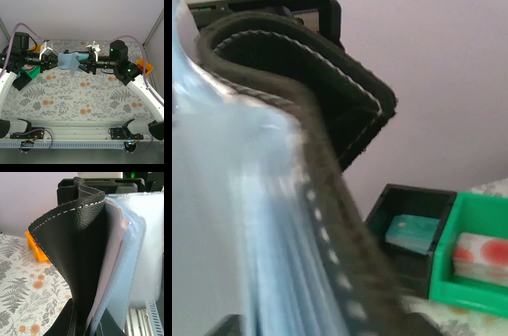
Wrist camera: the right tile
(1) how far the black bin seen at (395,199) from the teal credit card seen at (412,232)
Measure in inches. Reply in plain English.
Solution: Straight-line distance, the black bin seen at (395,199) to the teal credit card seen at (412,232): 2.5 in.
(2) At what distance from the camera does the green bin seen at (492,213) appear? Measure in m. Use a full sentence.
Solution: The green bin seen at (492,213) has a depth from the camera of 0.639 m.
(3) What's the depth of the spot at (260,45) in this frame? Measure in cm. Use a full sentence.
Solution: The spot at (260,45) sits 14.7 cm from the camera.
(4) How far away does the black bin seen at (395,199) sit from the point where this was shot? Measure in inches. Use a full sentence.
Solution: In this image, the depth of the black bin seen at (395,199) is roughly 28.3 in.
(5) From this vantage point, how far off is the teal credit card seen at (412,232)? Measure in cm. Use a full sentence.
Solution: The distance between the lens and the teal credit card seen at (412,232) is 69.5 cm.
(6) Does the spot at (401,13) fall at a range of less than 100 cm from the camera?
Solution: yes
